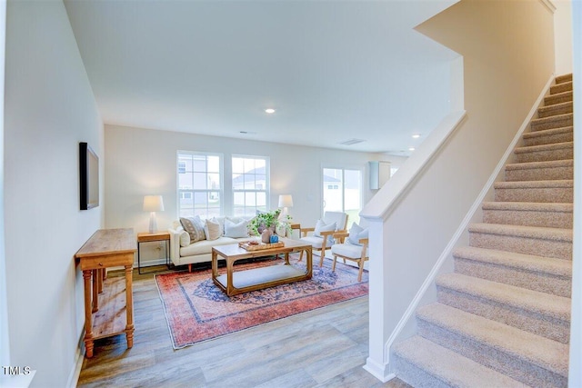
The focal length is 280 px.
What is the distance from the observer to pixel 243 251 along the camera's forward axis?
3.62 m

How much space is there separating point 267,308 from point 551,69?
182 inches

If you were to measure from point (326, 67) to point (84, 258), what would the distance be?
102 inches

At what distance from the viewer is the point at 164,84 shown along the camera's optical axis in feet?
9.55

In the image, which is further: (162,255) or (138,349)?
(162,255)

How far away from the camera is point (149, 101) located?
3432mm

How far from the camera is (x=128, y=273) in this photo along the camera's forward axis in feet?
7.44

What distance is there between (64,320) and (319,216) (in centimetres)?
568

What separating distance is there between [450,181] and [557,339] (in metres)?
1.17

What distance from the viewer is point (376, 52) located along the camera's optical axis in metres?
2.36

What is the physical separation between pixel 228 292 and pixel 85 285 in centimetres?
153

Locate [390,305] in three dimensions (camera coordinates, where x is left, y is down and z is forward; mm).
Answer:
(-656, 736, 1834)

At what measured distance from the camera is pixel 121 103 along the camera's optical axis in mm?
3484

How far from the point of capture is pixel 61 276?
66.4 inches

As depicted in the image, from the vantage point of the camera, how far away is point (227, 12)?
181cm

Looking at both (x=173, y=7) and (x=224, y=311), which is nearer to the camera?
(x=173, y=7)

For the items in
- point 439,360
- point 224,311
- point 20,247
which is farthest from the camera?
point 224,311

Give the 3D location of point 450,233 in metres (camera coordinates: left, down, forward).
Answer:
(-1.28, 0.31, 2.24)

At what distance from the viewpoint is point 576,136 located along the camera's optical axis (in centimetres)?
105

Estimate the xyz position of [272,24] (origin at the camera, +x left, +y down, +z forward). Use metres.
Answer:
(0.13, -1.19, 1.94)

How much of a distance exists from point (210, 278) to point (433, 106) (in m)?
3.94

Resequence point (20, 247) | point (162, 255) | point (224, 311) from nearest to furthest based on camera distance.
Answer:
point (20, 247), point (224, 311), point (162, 255)

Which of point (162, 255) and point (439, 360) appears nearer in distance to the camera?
point (439, 360)
